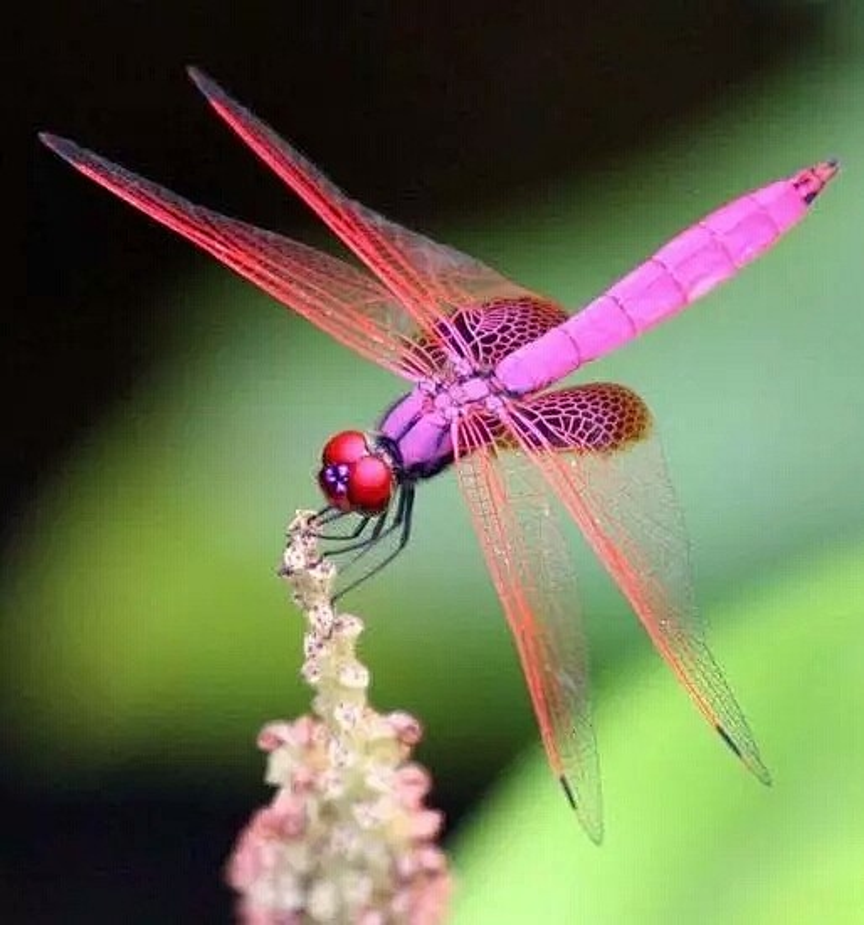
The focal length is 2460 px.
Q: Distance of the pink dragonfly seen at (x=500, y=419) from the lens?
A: 13.7 centimeters
